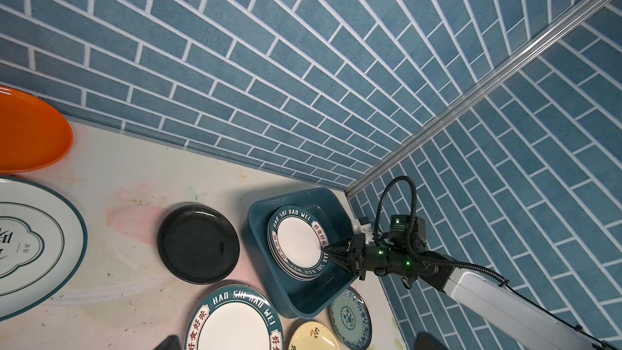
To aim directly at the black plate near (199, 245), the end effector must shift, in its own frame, down.
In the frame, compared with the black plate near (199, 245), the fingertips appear lower.
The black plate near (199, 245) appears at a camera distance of 17.6 in.
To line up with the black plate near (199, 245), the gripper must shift left.
